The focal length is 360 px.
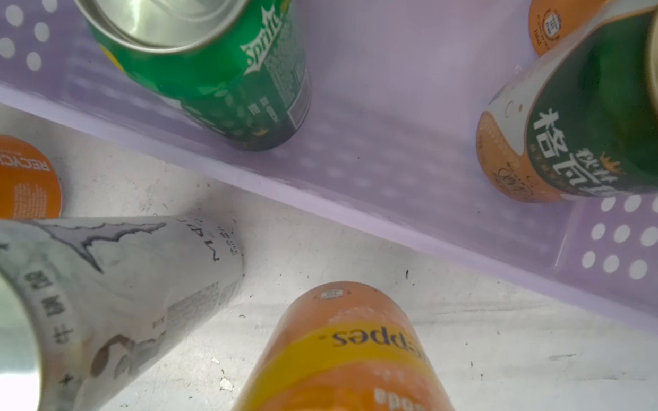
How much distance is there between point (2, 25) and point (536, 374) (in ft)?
1.10

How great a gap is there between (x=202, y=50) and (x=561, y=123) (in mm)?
122

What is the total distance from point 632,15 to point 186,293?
0.553 ft

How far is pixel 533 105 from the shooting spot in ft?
0.47

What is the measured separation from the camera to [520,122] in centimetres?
15.4

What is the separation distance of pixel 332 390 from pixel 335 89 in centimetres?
17.6

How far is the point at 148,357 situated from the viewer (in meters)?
0.12

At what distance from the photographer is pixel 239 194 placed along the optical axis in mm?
220

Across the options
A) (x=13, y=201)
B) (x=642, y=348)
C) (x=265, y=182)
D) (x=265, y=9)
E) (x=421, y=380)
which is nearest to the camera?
(x=421, y=380)

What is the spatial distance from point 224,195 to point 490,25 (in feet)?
0.60

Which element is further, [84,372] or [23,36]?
[23,36]

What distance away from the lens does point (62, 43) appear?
0.708ft

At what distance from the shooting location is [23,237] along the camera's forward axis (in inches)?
3.41

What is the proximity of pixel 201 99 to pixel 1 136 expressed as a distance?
15.2cm

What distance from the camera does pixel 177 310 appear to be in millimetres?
130

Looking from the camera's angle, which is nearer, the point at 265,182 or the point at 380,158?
the point at 265,182

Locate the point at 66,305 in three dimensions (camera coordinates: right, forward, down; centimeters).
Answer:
(-6.0, 8.3, 2.2)

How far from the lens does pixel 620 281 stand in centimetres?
16.1

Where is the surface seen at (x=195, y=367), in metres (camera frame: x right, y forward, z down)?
(-0.083, 0.218, 0.094)

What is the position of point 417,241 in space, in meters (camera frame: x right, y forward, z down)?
(0.033, 0.133, 0.013)

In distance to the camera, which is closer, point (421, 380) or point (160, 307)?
point (421, 380)

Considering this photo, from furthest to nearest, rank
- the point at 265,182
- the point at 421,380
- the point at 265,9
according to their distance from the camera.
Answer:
1. the point at 265,182
2. the point at 265,9
3. the point at 421,380

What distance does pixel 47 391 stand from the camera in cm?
7.7
